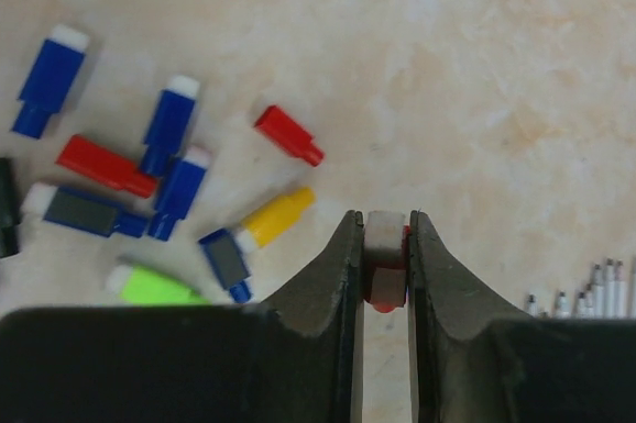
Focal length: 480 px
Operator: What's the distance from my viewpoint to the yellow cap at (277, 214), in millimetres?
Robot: 212 mm
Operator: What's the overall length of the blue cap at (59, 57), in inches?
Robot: 1.6 in
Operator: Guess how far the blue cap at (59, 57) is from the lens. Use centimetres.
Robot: 16.5 cm
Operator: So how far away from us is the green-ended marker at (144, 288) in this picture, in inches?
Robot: 7.2 in
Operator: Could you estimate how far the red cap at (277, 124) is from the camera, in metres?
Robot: 0.210 m
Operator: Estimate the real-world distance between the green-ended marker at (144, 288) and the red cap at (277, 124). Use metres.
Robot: 0.084 m
